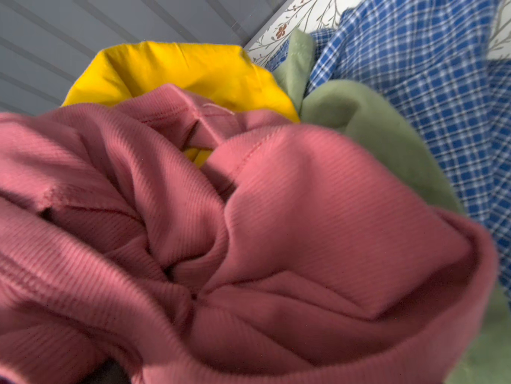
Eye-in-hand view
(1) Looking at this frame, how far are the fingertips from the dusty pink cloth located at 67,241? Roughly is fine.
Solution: About 0.07 meters
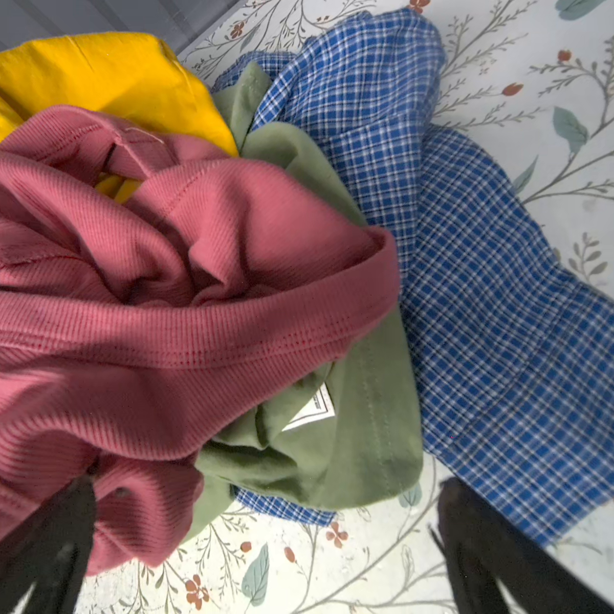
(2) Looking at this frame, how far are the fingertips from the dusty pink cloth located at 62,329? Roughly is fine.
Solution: About 0.08 meters
